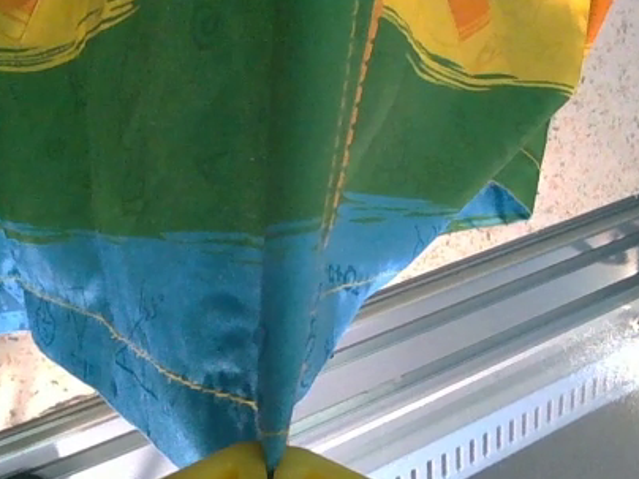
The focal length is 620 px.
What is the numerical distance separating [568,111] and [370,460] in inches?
8.76

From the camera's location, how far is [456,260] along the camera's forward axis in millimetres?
339

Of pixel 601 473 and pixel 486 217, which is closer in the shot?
pixel 486 217

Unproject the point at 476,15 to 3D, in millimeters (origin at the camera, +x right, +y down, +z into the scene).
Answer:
(72, -104, 294)

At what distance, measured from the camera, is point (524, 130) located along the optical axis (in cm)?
31.5

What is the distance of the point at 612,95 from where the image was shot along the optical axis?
0.374 m

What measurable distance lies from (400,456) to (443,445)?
32 millimetres

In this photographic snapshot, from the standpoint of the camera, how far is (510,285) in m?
0.365

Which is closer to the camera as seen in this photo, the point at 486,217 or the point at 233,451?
the point at 233,451

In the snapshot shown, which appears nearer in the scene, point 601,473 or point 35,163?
point 35,163

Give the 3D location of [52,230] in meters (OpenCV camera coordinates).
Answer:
(-0.085, -0.003, 0.189)

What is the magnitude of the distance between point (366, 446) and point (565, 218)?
0.582 ft

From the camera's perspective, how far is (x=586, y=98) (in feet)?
1.190

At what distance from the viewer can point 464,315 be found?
35.1 centimetres

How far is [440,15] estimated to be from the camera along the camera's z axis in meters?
0.284

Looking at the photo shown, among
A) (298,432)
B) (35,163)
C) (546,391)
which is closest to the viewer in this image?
(35,163)

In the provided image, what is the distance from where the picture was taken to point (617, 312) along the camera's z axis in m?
0.424

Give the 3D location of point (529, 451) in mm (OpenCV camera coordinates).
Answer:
(136, 138, 409)

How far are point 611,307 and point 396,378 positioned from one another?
6.88 inches

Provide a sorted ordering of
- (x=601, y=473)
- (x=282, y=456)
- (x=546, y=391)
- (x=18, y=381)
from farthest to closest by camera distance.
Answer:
(x=601, y=473)
(x=546, y=391)
(x=18, y=381)
(x=282, y=456)

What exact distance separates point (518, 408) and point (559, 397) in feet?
0.123

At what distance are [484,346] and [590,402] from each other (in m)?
0.122

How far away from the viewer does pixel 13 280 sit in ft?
0.692
